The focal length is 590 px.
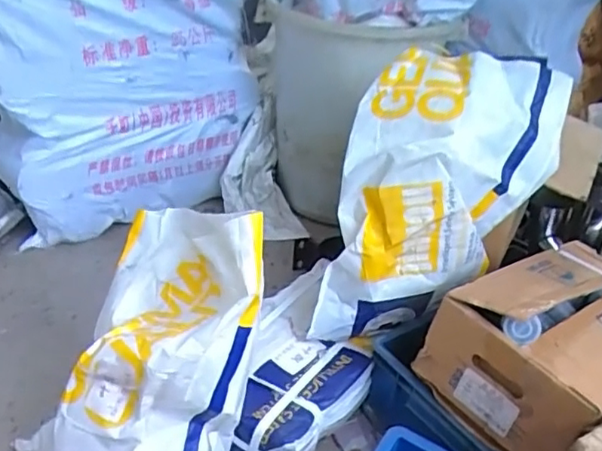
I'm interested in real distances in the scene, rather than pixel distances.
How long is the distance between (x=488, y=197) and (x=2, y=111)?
0.904 meters

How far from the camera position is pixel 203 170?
1.323 metres

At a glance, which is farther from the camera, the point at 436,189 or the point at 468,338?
the point at 436,189

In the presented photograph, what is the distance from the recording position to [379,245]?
846 mm

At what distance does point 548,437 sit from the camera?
0.665 m

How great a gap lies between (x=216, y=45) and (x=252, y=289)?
866 mm

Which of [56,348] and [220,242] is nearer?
[220,242]

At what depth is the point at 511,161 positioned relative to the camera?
32.77 inches

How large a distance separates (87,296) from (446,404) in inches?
29.14

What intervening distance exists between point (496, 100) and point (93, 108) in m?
0.767

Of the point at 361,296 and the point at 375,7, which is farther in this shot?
the point at 375,7

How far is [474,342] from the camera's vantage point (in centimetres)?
72.0

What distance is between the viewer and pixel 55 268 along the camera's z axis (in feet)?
4.121

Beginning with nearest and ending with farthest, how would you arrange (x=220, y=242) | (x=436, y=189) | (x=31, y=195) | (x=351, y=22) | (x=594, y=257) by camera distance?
(x=220, y=242) → (x=436, y=189) → (x=594, y=257) → (x=351, y=22) → (x=31, y=195)

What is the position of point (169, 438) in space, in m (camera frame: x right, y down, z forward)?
(-0.167, 0.271, 0.749)

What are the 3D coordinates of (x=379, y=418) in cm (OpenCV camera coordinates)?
(12.5, 30.6, 93.3)

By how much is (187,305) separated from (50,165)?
1.889 feet

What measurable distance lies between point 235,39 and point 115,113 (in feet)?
1.135

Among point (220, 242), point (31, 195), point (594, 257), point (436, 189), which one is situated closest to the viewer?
point (220, 242)

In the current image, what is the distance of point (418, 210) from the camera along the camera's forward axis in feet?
2.729

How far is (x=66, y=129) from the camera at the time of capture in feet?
3.809

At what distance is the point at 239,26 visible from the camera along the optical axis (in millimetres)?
1323

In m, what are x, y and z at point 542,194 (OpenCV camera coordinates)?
(0.496, -0.063, 1.210)
